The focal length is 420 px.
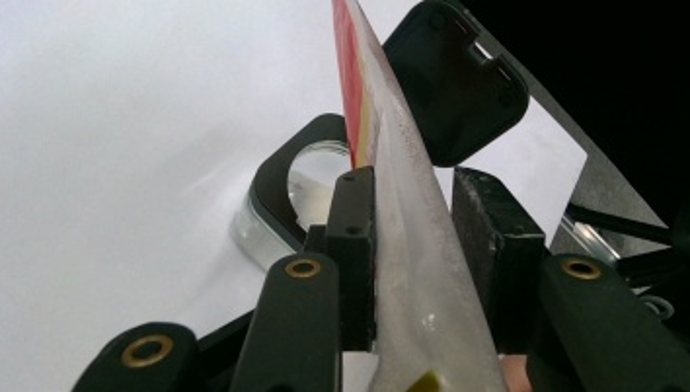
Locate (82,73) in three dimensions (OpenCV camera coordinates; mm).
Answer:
(-162, -76, 271)

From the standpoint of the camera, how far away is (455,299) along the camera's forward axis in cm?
7.4

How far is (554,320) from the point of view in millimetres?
66

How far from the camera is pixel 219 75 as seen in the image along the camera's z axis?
1.004 feet

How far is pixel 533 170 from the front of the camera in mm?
396

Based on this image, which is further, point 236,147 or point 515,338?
point 236,147

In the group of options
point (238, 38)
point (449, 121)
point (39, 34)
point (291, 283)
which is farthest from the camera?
point (238, 38)

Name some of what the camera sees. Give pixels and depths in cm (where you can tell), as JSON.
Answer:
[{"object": "film", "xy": [402, 217]}, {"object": "lid", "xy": [451, 84], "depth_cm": 20.1}]

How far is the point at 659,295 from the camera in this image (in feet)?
1.26

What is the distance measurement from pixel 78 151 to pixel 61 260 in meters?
0.06

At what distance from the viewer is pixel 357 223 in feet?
0.28

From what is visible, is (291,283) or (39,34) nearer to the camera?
(291,283)

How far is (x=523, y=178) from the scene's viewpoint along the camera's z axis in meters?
0.39

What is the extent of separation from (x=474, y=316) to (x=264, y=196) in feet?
0.49

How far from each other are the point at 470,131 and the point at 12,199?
0.24 meters

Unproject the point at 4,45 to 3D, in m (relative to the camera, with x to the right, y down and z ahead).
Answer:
(-0.199, -0.088, 0.259)

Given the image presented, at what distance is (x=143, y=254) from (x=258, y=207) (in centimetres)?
9.0

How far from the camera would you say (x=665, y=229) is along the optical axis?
1.15 meters
